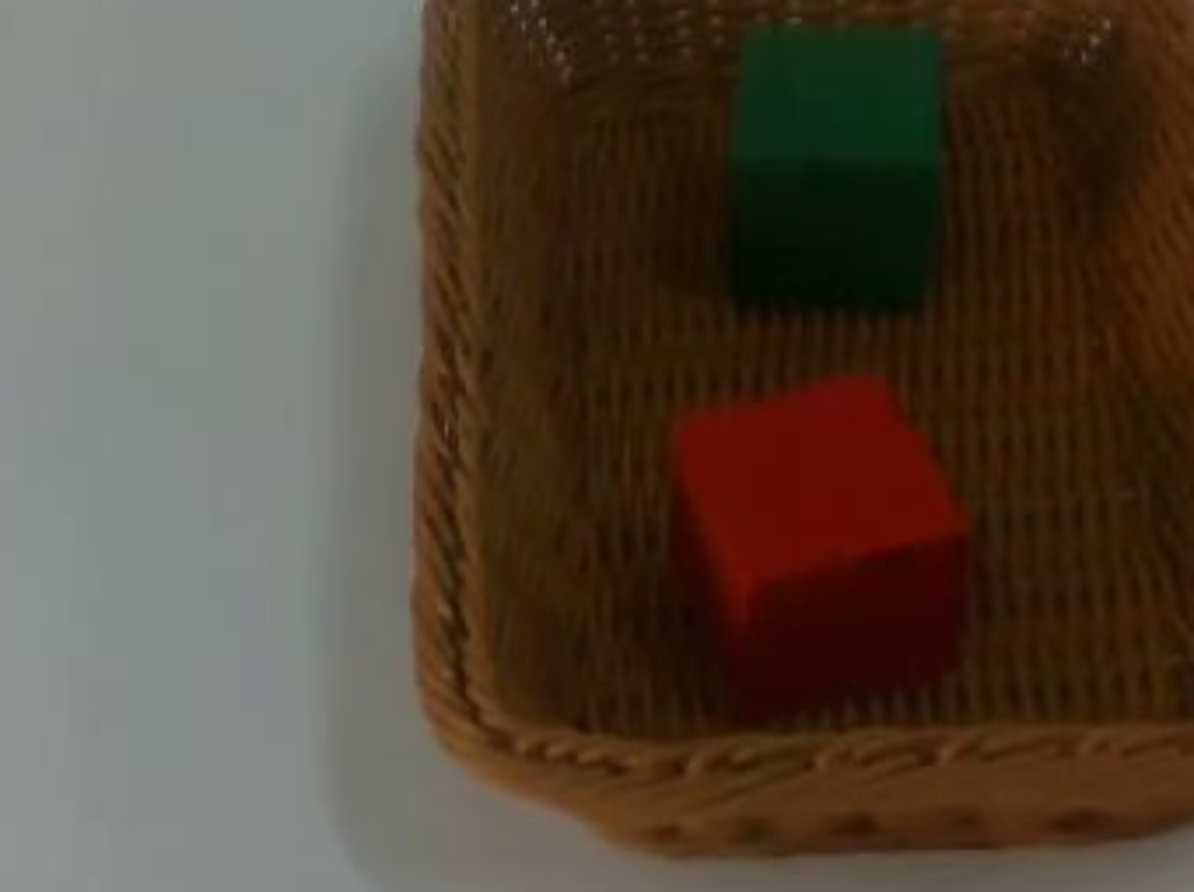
How far is the green cube located at (835, 131) from me, looking through this camera (mm)? Reply in plain English. Answer: I'd say 514 mm.
The green cube located at (835, 131): how wide (mm)? Reply in plain English. Answer: 49 mm, roughly.
How far back from the lens is the red cube located at (817, 515) (mm)? Reply in plain English. Answer: Close to 442 mm.
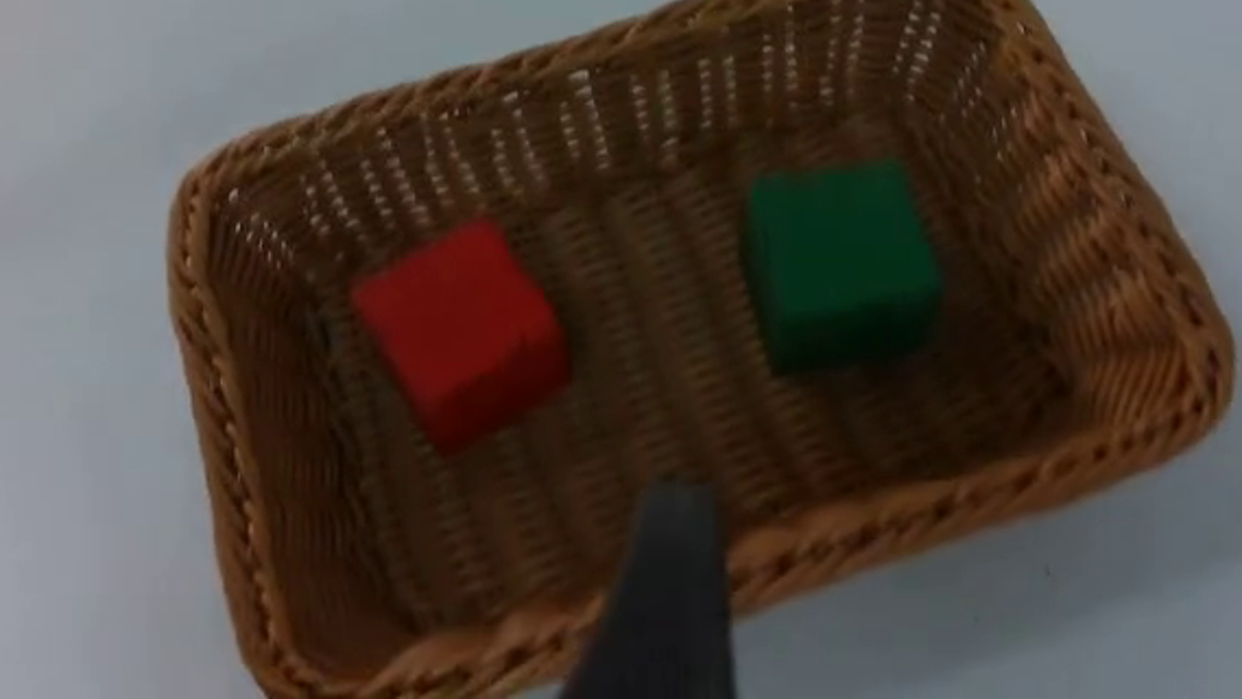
How far is the red cube located at (463, 326) from me, looking through this camera (mm)? Reply in plain English. Answer: I'd say 404 mm.
The red cube located at (463, 326): how wide (mm)? Reply in plain English. Answer: 50 mm, roughly.
How far back from the lens is the basket (mm)? Reply in plain English. Answer: Close to 421 mm.
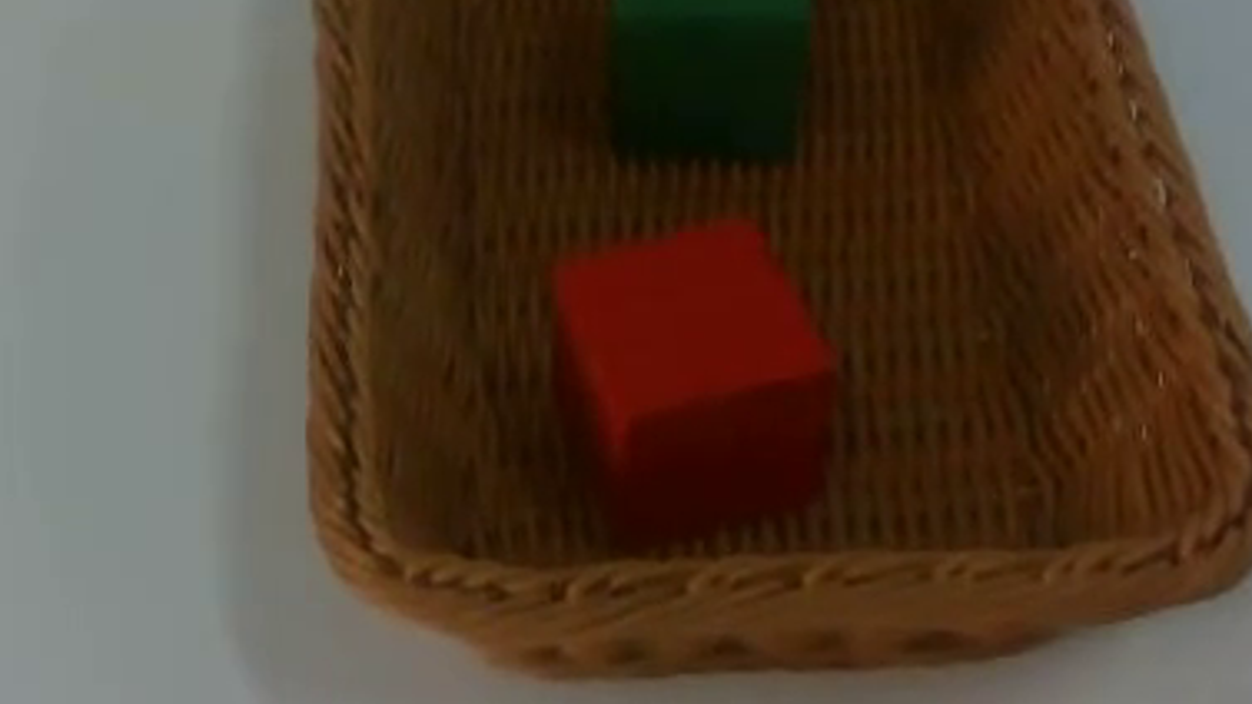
How far is the basket from me, looking through this camera (mm)? Reply in plain English. Answer: I'd say 475 mm.
How far back from the lens is the green cube located at (709, 8) (mm)? Reply in plain English. Answer: Close to 509 mm.
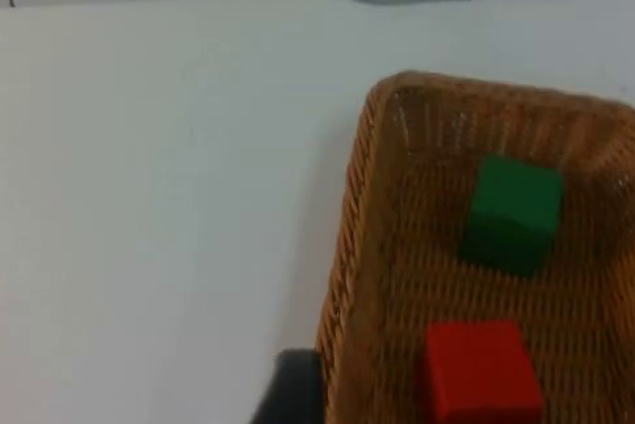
How far is the basket from me, looking through this camera (mm)? Reply in plain English. Answer: I'd say 483 mm.
How far back from the lens is the green cube located at (516, 200) (mm)? Reply in plain English. Answer: Close to 478 mm.
